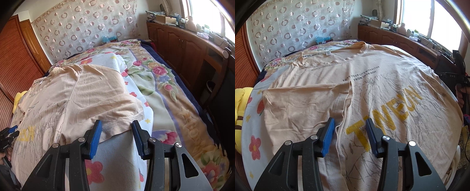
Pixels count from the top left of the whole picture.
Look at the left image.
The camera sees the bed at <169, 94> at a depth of 48.1 cm.
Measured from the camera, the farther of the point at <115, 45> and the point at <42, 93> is the point at <115, 45>.
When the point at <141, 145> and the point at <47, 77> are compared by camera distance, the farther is the point at <47, 77>.
